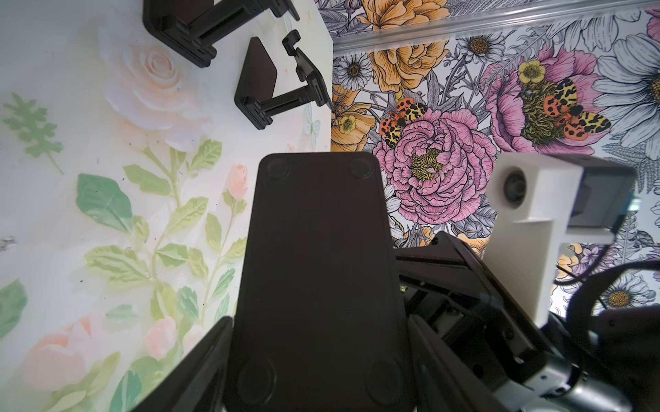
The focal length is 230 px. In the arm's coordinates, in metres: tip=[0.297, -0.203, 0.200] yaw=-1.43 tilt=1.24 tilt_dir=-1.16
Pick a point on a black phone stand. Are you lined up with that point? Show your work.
Black phone stand: pixel (189, 24)
Where the gripper would land if lowered straight down: (323, 330)
Offset right in the image: about 0.115 m, after correcting for the viewing angle (in raw pixels, the point is left of the landing spot)
Offset up in the image: about 0.178 m
Image right, in the arm's axes = (cos(yaw), sin(yaw)) = (cos(-1.43), sin(-1.43)) = (0.140, -0.990)
Image up, in the arm's axes = (-sin(yaw), cos(yaw)) = (0.990, 0.140)
Move = offset right * image right + offset up * image up = 0.115 * (0.140, -0.990) + 0.178 * (0.990, 0.140) = (0.192, -0.089) m
Goal = tip + move = (0.297, -0.203) + (0.192, -0.089) = (0.489, -0.292) m
Distance to move = sqrt(0.192^2 + (-0.089)^2) = 0.212 m
Lined up (within 0.02 m)? 0.212 >= 0.02, so no
